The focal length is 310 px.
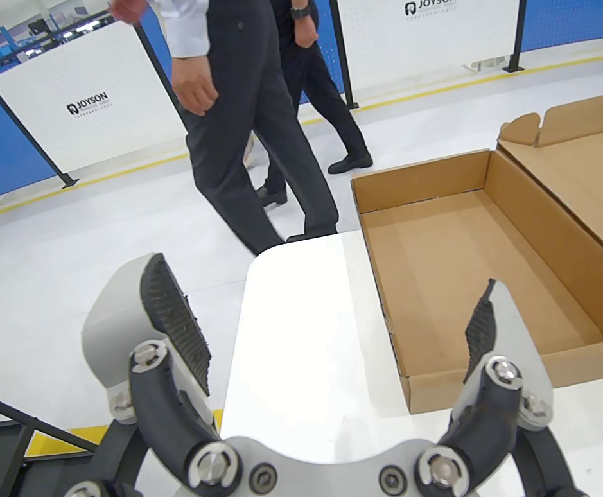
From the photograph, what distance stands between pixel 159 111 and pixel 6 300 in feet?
5.798

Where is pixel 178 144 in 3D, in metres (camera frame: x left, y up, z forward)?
(1.107, 0.931, 2.870)

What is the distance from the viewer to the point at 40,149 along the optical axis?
9.181 ft

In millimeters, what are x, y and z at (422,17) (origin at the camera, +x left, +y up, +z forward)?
(-927, 1790, 2323)

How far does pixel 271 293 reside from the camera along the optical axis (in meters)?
0.423

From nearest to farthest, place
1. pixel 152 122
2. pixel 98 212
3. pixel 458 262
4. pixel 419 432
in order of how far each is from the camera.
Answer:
pixel 419 432, pixel 458 262, pixel 98 212, pixel 152 122

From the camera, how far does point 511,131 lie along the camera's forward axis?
0.420m

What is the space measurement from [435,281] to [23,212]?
12.002 ft

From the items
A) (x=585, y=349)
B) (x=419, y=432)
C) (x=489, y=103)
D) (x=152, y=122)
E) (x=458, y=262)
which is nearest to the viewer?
(x=585, y=349)

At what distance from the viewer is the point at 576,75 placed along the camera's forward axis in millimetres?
2135

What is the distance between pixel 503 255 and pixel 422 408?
22.5 cm

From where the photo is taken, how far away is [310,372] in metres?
0.323

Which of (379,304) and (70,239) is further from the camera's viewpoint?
(70,239)

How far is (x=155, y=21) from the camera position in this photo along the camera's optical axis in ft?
7.396

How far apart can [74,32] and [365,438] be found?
10.711 ft

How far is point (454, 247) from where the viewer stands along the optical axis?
0.393 meters

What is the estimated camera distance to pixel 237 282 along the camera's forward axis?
1.474 metres

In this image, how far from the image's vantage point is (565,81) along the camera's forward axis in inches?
82.59

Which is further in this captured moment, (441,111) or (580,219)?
(441,111)

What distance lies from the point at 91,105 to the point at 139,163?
55.2 cm

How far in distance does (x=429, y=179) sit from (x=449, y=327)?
0.236m

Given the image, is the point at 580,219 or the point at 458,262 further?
the point at 458,262

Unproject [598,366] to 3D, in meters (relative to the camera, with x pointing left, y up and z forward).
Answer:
(-0.238, -0.094, 0.215)
